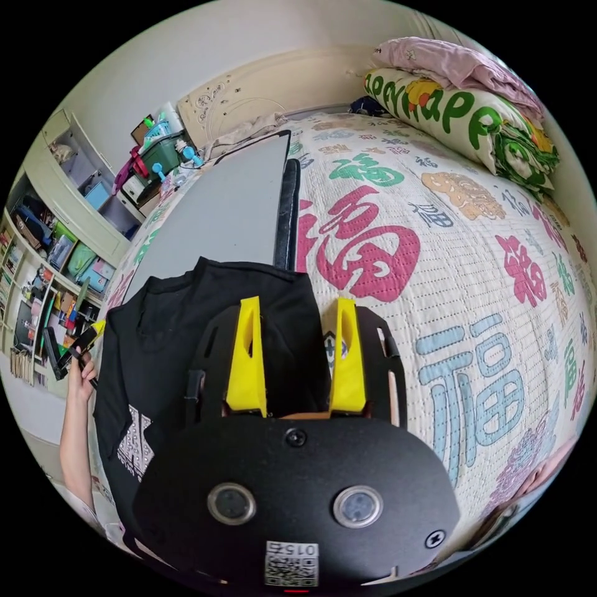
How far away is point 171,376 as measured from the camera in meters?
0.253

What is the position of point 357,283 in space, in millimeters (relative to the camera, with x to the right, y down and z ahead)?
(90, -31, 247)

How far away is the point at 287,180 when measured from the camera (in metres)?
0.438

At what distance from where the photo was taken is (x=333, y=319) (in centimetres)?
23.1

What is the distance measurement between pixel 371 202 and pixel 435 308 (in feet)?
0.841

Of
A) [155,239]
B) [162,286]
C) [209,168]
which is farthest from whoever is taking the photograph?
[209,168]

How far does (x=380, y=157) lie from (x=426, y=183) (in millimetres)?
206

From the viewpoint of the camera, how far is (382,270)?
246 mm

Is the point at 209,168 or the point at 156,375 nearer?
the point at 156,375

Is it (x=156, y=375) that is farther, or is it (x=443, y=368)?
(x=156, y=375)

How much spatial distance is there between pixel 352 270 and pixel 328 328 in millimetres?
101

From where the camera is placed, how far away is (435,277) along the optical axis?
21.8 cm

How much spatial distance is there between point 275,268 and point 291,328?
4.10 inches

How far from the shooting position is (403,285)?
227 millimetres

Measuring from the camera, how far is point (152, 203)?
1419 millimetres

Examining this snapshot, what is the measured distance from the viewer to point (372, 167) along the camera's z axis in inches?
15.42

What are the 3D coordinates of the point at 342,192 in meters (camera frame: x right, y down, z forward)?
(0.108, -0.264, 0.358)

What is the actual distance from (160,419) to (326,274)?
39.1cm

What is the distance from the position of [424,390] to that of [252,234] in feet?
1.305

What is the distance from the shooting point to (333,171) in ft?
1.366

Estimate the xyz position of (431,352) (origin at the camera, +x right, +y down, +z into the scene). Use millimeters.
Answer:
(171, 61, 180)

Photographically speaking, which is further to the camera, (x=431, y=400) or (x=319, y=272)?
(x=319, y=272)

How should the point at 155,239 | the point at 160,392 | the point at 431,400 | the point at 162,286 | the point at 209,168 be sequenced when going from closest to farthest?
the point at 431,400 → the point at 160,392 → the point at 162,286 → the point at 155,239 → the point at 209,168
